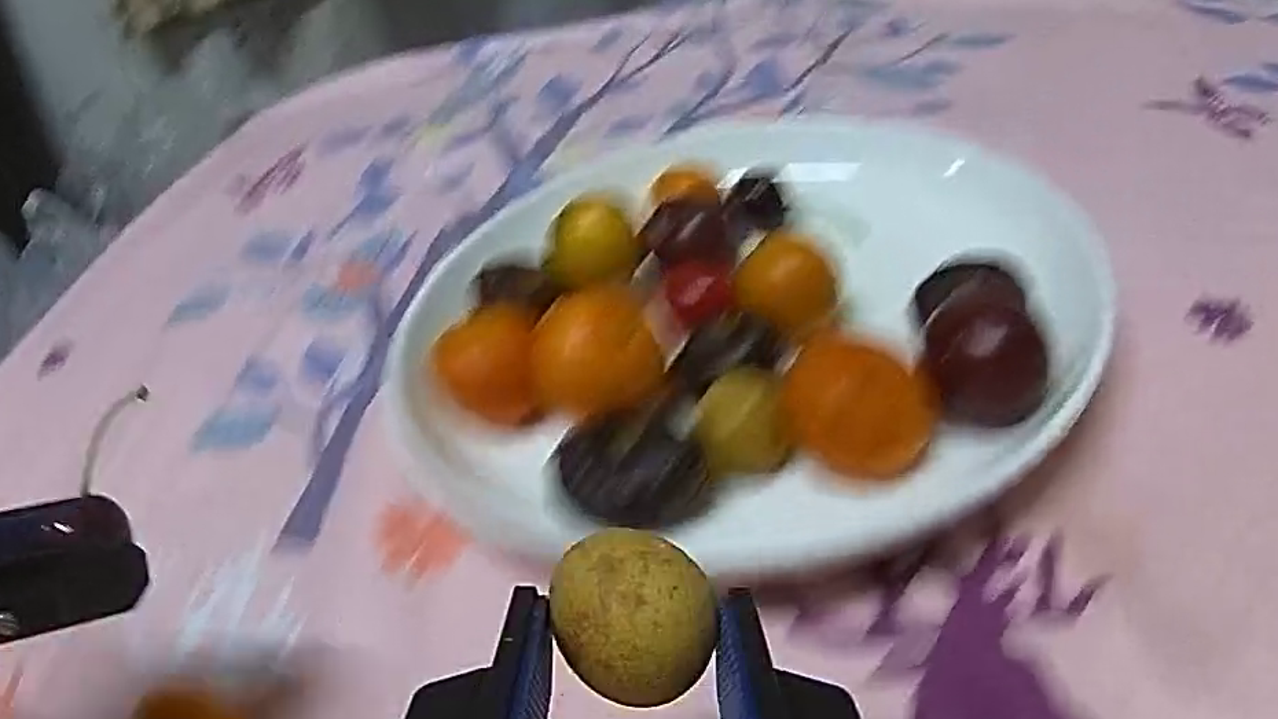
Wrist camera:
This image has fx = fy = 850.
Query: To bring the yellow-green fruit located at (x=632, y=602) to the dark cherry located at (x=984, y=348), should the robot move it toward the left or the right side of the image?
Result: right
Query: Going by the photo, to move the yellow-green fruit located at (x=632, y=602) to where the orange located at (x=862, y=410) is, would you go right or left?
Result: right
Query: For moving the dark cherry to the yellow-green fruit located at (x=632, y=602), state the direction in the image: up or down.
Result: down
